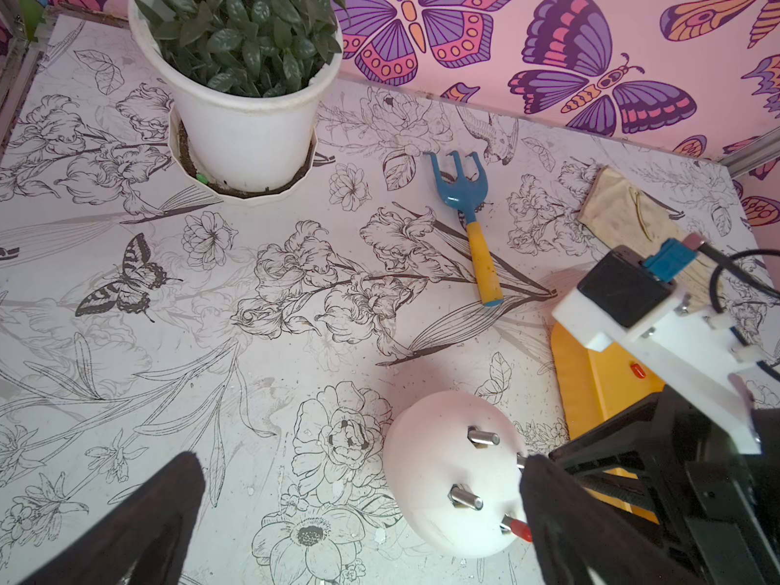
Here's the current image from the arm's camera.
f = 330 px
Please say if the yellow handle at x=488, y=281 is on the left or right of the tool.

right

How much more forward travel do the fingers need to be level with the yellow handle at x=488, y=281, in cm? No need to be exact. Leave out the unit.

30

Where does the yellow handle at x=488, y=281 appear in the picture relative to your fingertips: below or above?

above

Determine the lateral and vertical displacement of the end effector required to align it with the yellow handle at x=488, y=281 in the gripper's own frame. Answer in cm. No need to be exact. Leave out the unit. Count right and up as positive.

[15, -9]

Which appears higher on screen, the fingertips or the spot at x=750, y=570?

the fingertips

